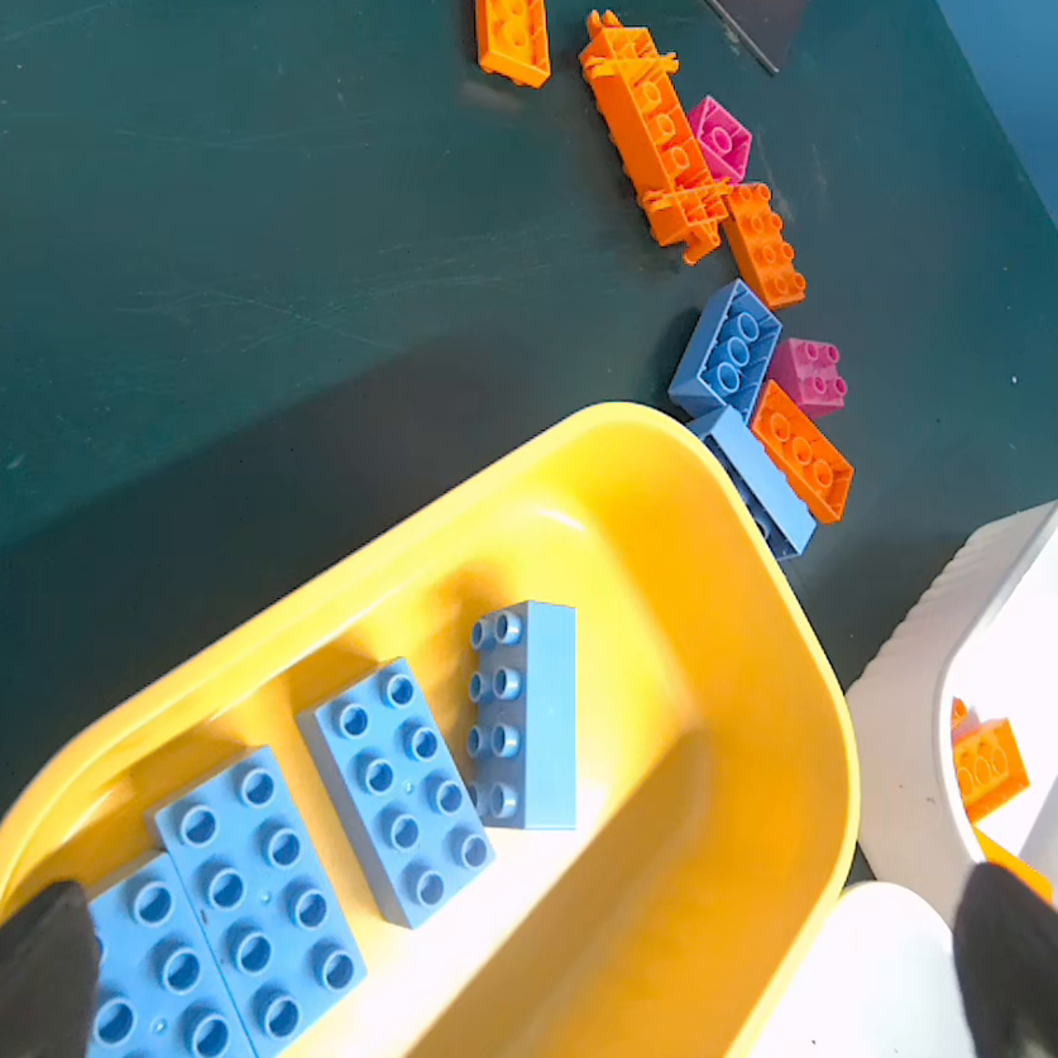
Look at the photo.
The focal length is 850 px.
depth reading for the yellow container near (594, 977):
11 inches
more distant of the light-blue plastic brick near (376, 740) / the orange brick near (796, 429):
the orange brick
